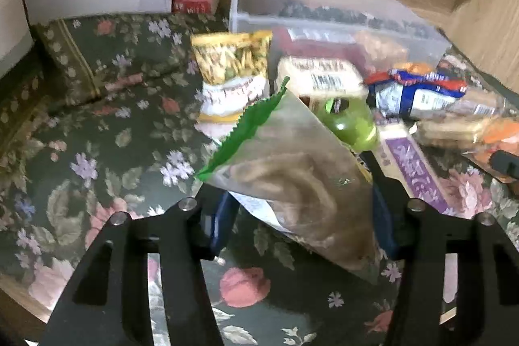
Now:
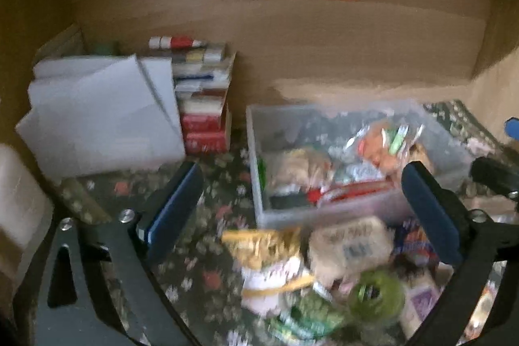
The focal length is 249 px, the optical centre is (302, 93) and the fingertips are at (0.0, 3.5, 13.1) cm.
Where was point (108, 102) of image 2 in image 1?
out of view
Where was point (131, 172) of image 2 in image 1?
[117, 14]
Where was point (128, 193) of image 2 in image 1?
[110, 32]
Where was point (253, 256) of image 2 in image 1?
[218, 61]
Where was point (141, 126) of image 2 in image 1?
out of view
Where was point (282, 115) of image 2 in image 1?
out of view
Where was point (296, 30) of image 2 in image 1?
out of view
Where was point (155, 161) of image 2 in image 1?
[141, 11]
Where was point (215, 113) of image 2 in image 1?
out of view
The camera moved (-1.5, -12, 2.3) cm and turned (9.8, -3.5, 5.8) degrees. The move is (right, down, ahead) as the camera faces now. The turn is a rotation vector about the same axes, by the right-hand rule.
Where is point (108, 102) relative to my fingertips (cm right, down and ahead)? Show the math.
Match in image 1: out of view, so can't triangulate
Estimated depth ~ 21.3 cm
Right of the camera ~ -21.4 cm
Down from the camera ~ 1.0 cm
From the fingertips = (right, down, depth) - fingertips = (-21.4, 1.0, 21.3) - (0.0, 3.5, 13.1) = (-21.4, -2.5, 8.2) cm
Would closing now pinch that exact spot? no
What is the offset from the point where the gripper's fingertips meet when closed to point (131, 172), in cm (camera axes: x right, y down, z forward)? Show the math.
Match in image 1: (117, 14)
Lens distortion: too large to triangulate
Estimated depth ~ 21.9 cm
Right of the camera ~ -19.1 cm
Down from the camera ~ 8.8 cm
From the fingertips = (right, down, depth) - fingertips = (-19.1, 8.8, 21.9) - (0.0, 3.5, 13.1) = (-19.1, 5.3, 8.8) cm
Would closing now pinch that exact spot? no
